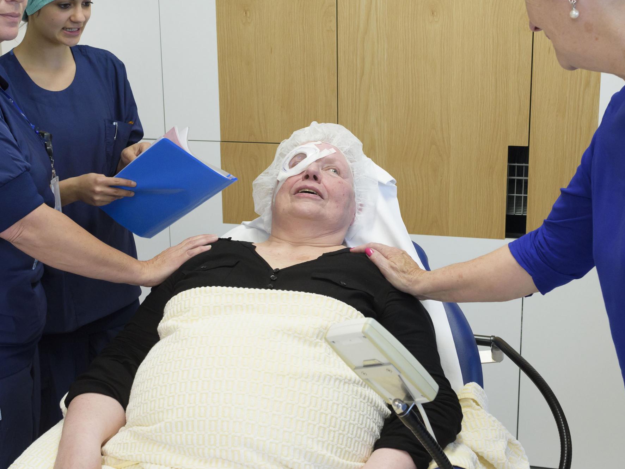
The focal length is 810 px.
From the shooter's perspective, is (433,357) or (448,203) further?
(448,203)

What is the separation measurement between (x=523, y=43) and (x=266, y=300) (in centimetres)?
130

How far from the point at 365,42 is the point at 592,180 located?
4.56 ft

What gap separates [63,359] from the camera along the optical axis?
6.92 ft

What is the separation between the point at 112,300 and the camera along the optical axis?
2099 millimetres

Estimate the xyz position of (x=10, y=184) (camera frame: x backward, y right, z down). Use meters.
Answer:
(-1.51, -0.56, -0.09)

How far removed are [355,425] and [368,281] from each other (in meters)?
0.35

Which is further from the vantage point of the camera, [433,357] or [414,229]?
[414,229]

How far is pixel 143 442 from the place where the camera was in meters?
1.45

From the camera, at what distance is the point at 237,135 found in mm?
2719

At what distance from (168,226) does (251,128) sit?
1.77 ft

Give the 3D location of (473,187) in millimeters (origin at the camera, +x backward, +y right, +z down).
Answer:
(-2562, 514, -152)

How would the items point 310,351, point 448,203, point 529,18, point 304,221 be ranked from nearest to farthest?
point 529,18 < point 310,351 < point 304,221 < point 448,203

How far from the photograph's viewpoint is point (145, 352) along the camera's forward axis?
1.71 metres

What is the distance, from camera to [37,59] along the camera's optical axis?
2.01 m

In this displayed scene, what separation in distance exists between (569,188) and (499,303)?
3.92 ft

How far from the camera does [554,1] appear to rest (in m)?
1.10

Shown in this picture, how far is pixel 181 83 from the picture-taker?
273 cm

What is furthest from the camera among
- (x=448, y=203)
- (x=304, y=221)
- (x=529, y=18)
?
(x=448, y=203)

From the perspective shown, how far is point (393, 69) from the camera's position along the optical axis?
252cm

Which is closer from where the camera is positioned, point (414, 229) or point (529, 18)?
point (529, 18)

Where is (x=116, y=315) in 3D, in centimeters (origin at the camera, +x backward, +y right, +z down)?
(-216, -52, 21)

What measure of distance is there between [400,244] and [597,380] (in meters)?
1.11
